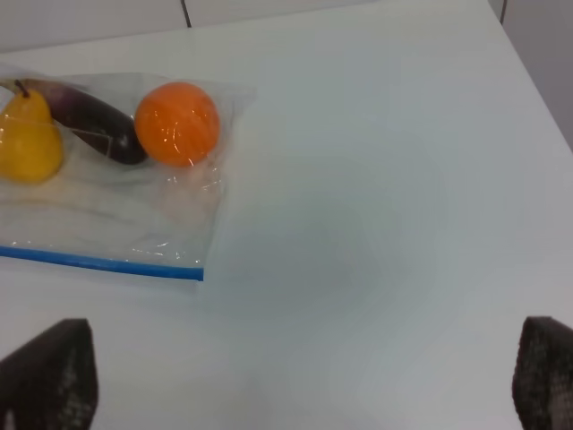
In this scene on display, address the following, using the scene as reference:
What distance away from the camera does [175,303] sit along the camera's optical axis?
409 mm

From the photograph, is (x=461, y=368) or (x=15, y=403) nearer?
(x=15, y=403)

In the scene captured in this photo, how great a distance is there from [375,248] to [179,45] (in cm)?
35.9

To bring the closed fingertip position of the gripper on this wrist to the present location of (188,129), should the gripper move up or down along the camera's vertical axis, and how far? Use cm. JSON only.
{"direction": "up", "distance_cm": 10.7}

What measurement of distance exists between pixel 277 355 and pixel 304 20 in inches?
16.14

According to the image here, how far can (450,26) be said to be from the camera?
0.581 m

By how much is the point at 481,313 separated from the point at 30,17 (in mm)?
569

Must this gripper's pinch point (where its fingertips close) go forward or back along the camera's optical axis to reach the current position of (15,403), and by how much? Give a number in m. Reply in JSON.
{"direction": "back", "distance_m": 0.031}

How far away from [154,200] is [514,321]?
0.306m

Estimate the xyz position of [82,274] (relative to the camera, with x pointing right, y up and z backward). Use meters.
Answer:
(-0.163, -0.045, -0.440)

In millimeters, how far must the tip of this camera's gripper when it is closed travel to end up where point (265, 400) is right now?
248

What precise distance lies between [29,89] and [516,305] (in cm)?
44.1

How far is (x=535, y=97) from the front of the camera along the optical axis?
1.634 ft

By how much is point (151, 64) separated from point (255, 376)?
0.392 metres

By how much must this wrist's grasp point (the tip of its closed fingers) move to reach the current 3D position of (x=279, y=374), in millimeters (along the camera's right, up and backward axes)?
(-8, -73, -242)

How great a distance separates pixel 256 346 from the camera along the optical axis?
37.7 centimetres

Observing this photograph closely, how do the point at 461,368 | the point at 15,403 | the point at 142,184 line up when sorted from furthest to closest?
the point at 142,184 > the point at 461,368 > the point at 15,403

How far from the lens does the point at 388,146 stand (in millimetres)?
482

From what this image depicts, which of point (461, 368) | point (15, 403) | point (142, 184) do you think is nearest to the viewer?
point (15, 403)

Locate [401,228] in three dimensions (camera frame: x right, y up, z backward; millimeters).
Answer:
(92, -8, -423)

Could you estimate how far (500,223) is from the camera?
0.414 meters

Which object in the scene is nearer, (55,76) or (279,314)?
(279,314)

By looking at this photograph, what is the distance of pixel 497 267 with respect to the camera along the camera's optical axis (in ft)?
1.278

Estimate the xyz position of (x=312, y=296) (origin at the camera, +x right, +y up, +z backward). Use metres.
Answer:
(0.021, -0.057, -0.395)

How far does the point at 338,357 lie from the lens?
363 mm

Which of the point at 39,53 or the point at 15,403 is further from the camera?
the point at 39,53

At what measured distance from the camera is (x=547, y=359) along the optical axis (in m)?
0.105
